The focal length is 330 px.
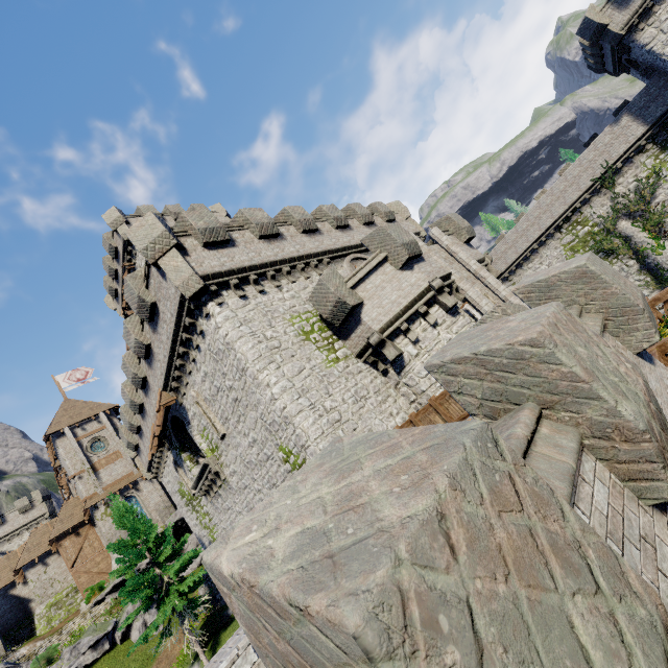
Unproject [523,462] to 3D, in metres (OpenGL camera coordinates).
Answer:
(1.07, -0.73, -1.89)

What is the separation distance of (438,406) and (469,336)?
24.7 ft

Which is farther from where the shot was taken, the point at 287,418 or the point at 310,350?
the point at 310,350

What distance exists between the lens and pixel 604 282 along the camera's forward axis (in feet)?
19.4

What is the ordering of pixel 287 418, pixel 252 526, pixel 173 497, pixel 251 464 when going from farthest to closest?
pixel 173 497
pixel 251 464
pixel 287 418
pixel 252 526

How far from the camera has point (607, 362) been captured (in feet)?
11.5

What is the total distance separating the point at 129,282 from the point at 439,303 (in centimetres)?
1349

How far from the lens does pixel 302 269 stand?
16.7 meters

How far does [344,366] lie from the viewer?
13922 millimetres

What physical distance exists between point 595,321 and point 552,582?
18.9 feet

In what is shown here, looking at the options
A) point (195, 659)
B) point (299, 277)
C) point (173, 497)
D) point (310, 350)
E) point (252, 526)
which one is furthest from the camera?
point (173, 497)

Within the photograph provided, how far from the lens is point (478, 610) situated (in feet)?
4.10

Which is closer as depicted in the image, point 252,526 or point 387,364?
point 252,526

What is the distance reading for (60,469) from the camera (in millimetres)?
40938

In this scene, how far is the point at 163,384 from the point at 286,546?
18.0 metres

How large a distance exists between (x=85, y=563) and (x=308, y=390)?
120 ft

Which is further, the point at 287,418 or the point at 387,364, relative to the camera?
the point at 387,364

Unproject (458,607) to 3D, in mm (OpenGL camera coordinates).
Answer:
(456, -1002, -1222)

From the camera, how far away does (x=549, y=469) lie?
9.07 feet

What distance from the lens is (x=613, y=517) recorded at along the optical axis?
2.76 m

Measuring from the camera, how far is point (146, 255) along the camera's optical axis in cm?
1298

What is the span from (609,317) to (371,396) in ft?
28.5

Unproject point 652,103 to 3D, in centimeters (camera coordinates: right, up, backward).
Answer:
(2579, 1862, -2702)
